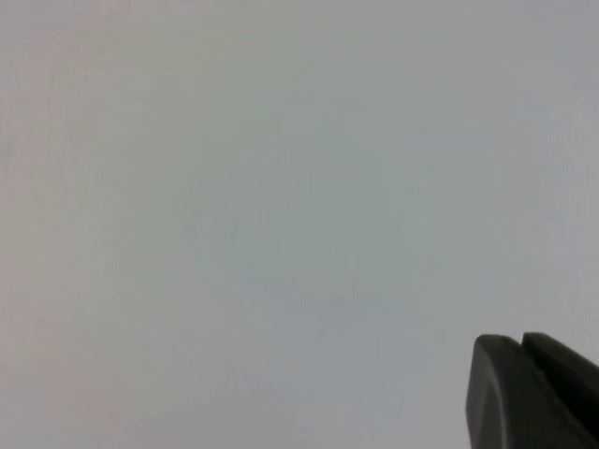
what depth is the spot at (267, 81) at 42.8 cm
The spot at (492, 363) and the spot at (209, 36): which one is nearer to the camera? the spot at (492, 363)
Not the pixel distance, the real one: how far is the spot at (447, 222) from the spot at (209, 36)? 22.7 cm
